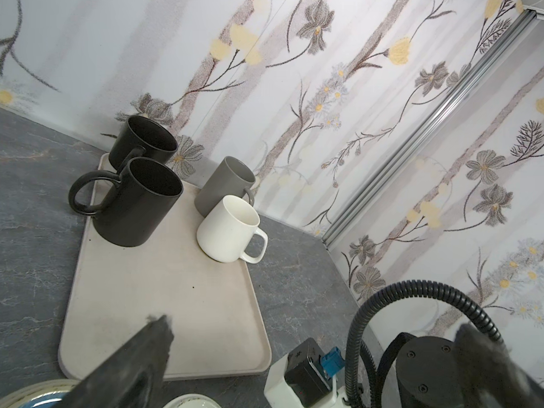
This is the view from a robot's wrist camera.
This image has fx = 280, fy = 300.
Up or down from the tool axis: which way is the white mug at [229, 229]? down
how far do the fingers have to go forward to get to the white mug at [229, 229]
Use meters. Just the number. 0.345
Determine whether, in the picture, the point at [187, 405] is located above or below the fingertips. below
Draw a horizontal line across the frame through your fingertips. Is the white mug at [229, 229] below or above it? above
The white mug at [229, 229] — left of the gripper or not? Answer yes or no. yes
